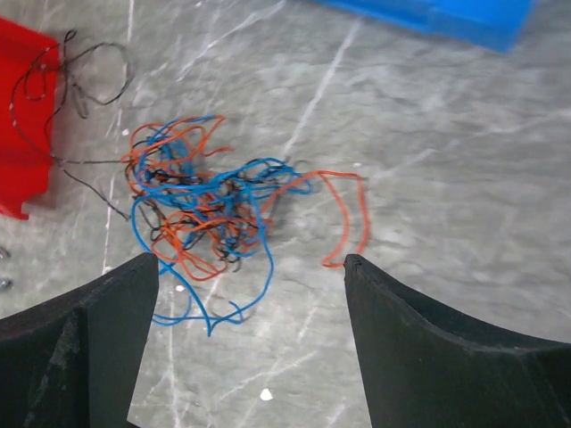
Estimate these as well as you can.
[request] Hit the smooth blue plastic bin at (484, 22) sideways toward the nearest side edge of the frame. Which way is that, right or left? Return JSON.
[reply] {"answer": "right"}
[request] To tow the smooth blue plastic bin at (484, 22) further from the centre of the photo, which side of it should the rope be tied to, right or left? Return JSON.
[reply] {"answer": "right"}
